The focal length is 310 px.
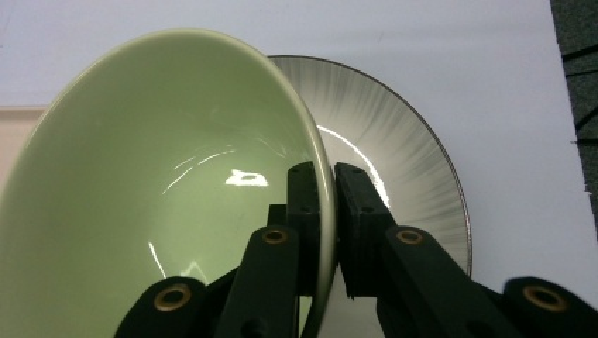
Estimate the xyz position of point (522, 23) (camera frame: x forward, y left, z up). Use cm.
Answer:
(16.5, -12.1, 7.9)

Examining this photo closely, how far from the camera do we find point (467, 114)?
0.16 meters

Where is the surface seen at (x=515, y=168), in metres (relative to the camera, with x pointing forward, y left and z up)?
(0.142, -0.102, 0.000)

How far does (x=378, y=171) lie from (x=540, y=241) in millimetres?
74

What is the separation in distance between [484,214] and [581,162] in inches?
1.92

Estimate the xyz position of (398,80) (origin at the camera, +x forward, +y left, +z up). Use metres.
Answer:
(0.171, -0.056, 0.049)

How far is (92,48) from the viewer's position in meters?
0.25

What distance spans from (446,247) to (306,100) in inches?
3.89

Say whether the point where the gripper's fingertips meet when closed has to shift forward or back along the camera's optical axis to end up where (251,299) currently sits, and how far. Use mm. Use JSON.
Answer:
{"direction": "back", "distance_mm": 62}

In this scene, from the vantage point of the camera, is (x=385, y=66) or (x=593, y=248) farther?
(x=385, y=66)

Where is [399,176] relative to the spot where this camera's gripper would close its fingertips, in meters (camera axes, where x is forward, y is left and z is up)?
(0.032, -0.039, 0.003)

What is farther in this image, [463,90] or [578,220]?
[463,90]

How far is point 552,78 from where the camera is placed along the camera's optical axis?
0.498 ft

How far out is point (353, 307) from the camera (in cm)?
13.5

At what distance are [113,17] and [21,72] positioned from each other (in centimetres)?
9.2

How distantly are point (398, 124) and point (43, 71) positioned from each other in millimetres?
286

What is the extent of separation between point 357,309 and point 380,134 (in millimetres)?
81

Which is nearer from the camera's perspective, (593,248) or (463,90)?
(593,248)

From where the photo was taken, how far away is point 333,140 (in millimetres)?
163

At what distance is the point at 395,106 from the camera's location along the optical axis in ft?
0.46

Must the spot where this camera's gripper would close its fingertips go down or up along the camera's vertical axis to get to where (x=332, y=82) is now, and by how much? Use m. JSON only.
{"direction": "up", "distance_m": 0.051}

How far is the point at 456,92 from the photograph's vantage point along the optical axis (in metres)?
0.16

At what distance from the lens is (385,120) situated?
14.6cm

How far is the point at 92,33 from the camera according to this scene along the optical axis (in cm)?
25.2

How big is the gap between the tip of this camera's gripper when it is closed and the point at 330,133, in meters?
0.06
